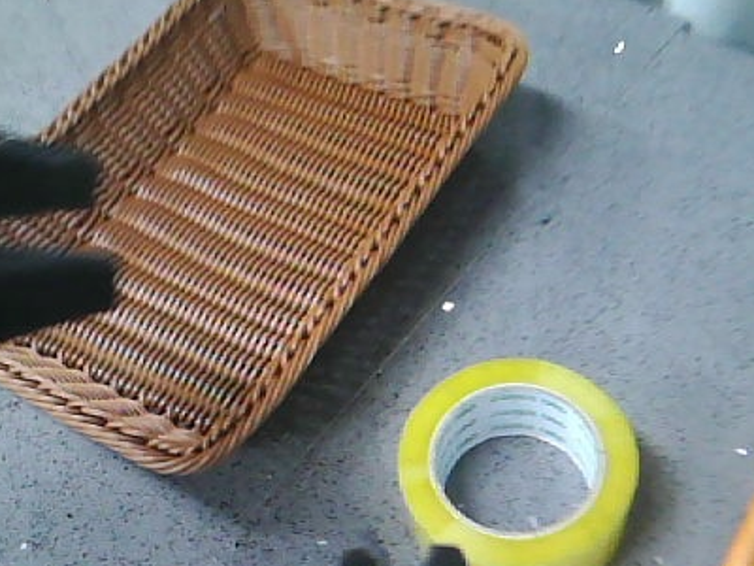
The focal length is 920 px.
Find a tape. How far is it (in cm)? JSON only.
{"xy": [508, 397], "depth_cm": 46.1}
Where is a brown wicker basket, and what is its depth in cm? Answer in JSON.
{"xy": [278, 129], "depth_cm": 61.7}
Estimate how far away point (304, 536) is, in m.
0.47
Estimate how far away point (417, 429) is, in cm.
44.4
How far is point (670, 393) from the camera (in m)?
0.49
